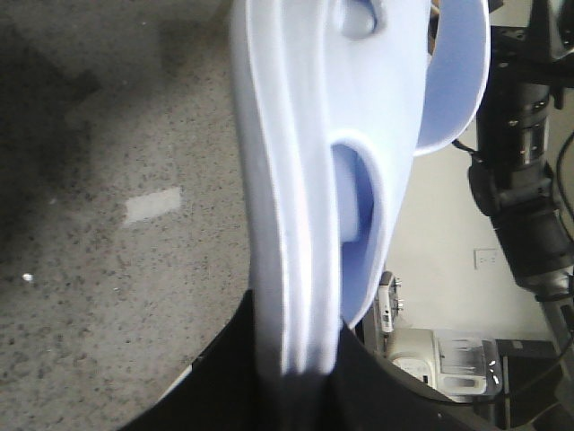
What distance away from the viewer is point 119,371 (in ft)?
0.764

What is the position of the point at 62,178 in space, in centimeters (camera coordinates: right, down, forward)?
(-10.3, -0.9, 20.5)

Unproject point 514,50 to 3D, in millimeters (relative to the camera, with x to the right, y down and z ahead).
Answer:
(171, -111, 338)

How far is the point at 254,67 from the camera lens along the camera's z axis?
7.6 cm

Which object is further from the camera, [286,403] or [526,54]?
[526,54]

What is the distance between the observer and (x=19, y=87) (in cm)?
18.6

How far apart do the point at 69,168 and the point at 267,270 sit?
0.168m

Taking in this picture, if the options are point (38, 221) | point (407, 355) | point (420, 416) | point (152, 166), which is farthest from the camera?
point (407, 355)

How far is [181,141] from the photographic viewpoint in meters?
0.311

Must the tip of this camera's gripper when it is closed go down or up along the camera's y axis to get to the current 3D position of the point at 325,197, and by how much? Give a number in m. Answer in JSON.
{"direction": "up", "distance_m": 0.033}

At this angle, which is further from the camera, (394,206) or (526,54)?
(526,54)

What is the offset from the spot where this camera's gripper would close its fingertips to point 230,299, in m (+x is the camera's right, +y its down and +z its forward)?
(-0.047, 0.053, 0.256)

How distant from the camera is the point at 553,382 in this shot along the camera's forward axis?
439mm

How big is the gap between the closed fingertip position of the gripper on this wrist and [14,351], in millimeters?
124

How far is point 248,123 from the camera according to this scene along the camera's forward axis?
0.250ft

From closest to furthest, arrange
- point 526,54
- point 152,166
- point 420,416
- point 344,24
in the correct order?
point 420,416, point 344,24, point 152,166, point 526,54

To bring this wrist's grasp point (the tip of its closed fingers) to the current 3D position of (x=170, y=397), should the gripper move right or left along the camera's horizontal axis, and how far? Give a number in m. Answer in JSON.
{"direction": "left", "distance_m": 0.018}

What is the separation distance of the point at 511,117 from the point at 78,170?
0.318 m

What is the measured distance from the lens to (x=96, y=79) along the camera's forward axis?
0.232 meters

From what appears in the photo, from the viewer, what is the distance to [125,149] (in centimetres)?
25.0

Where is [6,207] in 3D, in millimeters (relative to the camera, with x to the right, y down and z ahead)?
(-111, 4, 176)

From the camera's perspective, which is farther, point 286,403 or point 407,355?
point 407,355

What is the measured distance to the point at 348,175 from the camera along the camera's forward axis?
0.122 metres

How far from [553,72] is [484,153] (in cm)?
9.3

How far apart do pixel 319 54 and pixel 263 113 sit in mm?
17

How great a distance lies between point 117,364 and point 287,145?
0.667 ft

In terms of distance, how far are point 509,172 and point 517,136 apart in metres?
0.038
